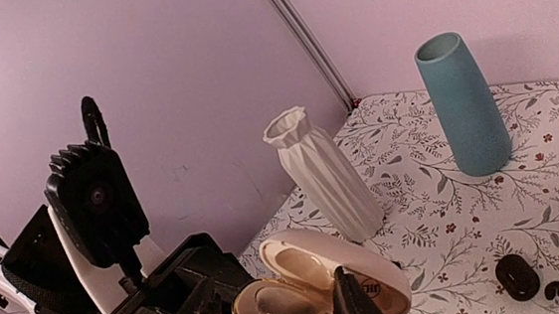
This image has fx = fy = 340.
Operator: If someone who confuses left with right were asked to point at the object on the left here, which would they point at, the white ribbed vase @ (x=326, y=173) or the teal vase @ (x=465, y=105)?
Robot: the teal vase
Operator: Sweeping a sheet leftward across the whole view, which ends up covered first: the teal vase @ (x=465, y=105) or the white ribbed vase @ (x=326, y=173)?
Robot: the teal vase
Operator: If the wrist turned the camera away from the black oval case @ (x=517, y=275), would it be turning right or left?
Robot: left
